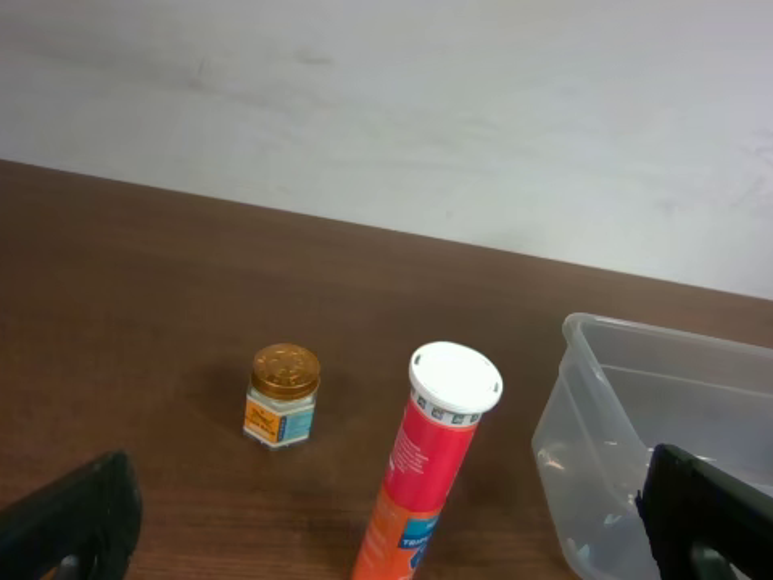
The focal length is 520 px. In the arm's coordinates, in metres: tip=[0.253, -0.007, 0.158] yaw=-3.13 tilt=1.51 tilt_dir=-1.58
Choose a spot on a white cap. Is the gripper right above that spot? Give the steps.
White cap: pixel (453, 376)
Where the gripper would land: below the picture
Offset right in the picture ≈ 0.029 m
Offset up in the picture ≈ 0.077 m
Picture right, in the arm's axes = (cos(yaw), sin(yaw)) = (cos(-3.13), sin(-3.13)) = (-1.000, -0.012)
Picture up, in the arm's axes = (-sin(yaw), cos(yaw)) = (0.012, -1.000)
Move = offset right × picture right + offset up × picture up = 0.029 × (-1.000, -0.012) + 0.077 × (0.012, -1.000) = (-0.028, -0.077) m
New position = tip + move = (0.253, -0.007) + (-0.028, -0.077) = (0.225, -0.084) m
Distance to move = √((-0.028)² + (-0.077)²) = 0.082 m
Lined up (within 0.02 m)? 0.082 ≥ 0.02, so no
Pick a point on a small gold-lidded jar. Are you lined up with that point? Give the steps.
Small gold-lidded jar: pixel (285, 364)
Where the gripper would land: below the picture
Offset right in the picture ≈ -0.036 m
Offset up in the picture ≈ 0.174 m
Picture right, in the arm's axes = (cos(yaw), sin(yaw)) = (cos(-3.13), sin(-3.13)) = (-1.000, -0.012)
Picture up, in the arm's axes = (-sin(yaw), cos(yaw)) = (0.012, -1.000)
Move = offset right × picture right + offset up × picture up = -0.036 × (-1.000, -0.012) + 0.174 × (0.012, -1.000) = (0.038, -0.174) m
New position = tip + move = (0.253, -0.007) + (0.038, -0.174) = (0.291, -0.181) m
Distance to move = √(0.038² + (-0.174)²) = 0.178 m
Lined up (within 0.02 m)? 0.178 ≥ 0.02, so no
